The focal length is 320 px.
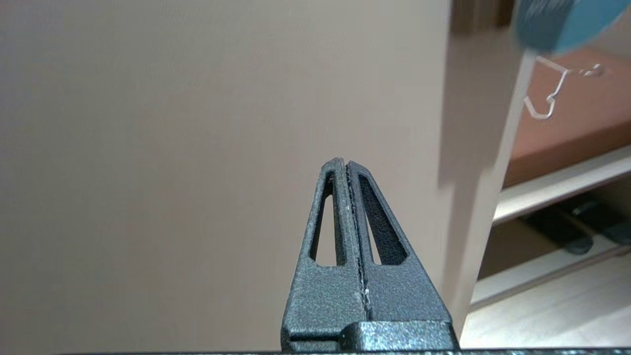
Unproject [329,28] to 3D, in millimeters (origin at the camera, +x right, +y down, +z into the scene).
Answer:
(10, -110, 228)

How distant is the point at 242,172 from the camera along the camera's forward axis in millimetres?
275

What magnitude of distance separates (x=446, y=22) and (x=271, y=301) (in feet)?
1.143

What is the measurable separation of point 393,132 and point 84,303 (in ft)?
1.103

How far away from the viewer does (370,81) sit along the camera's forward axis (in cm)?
26.3

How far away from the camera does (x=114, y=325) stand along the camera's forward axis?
0.335 meters

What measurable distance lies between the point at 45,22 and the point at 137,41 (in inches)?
1.75

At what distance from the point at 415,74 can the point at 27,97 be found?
275mm

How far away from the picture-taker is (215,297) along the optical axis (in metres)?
0.360

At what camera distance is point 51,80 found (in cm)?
19.3

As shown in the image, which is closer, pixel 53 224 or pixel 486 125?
pixel 53 224

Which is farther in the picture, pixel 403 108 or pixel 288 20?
pixel 403 108

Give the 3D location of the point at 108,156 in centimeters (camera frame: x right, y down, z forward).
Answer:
(-15.0, -1.9, 23.1)

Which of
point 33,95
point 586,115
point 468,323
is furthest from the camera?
point 468,323

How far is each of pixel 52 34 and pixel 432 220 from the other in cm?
39.9

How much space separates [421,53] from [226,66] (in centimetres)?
15.7

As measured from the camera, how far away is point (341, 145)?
293mm

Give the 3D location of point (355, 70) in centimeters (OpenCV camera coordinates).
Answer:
(3.2, -8.8, 25.4)

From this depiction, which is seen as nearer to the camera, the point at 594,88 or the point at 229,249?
the point at 229,249

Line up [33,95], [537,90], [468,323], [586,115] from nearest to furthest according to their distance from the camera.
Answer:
[33,95] < [586,115] < [537,90] < [468,323]

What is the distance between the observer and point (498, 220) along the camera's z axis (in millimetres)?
643

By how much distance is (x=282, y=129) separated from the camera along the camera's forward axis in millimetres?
264

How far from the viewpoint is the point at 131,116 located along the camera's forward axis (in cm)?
22.0
